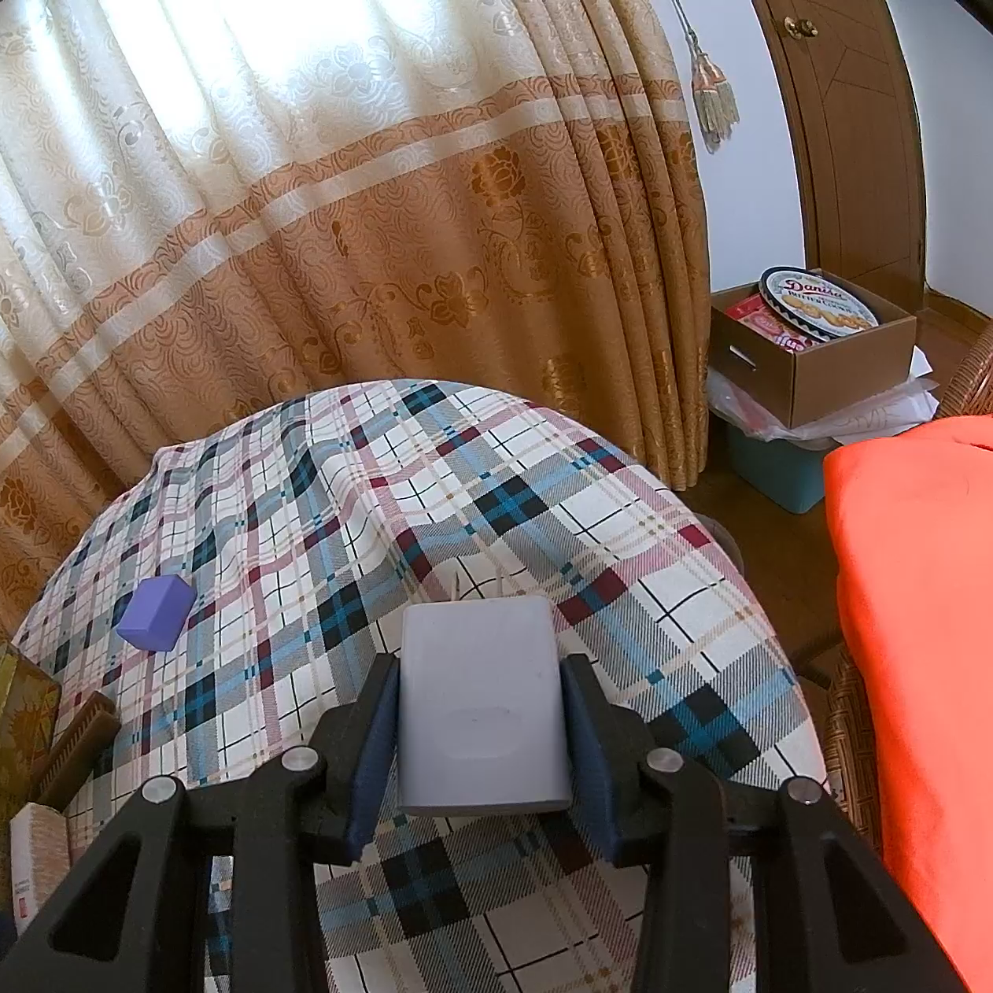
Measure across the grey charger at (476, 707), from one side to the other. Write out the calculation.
Physical size: about 3.7 cm
Edge pixels: (399, 714), (562, 701)
Size in the image = sqrt((562 - 399)^2 + (714 - 701)^2) = 164 px
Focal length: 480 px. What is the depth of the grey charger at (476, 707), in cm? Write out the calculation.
Depth = focal length * physical size / size in the image = 480 * 3.7 / 164 = 10.8 cm
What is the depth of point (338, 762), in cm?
7.7
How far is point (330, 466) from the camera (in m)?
0.24
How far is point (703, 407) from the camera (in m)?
0.75
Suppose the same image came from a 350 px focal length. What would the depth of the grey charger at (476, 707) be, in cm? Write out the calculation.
Depth = focal length * physical size / size in the image = 350 * 3.7 / 164 = 7.9 cm
